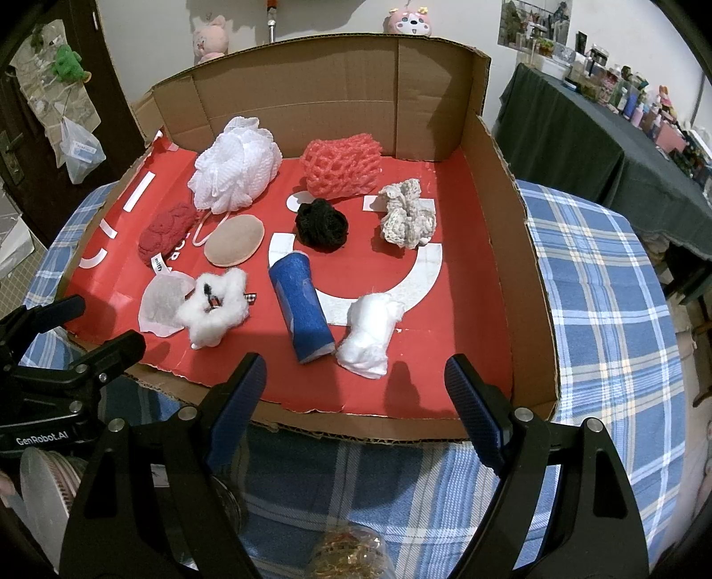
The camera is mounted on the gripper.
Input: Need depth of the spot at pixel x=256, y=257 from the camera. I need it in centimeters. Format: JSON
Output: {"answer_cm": 21.0}
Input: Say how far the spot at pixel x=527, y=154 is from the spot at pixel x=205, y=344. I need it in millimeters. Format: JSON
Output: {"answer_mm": 1013}
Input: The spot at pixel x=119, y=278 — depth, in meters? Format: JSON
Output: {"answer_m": 0.195}
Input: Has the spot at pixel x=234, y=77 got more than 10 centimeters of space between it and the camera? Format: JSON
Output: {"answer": true}
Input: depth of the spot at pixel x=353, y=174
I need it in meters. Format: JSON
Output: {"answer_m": 0.216}
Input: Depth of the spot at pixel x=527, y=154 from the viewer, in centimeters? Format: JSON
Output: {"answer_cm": 72.4}
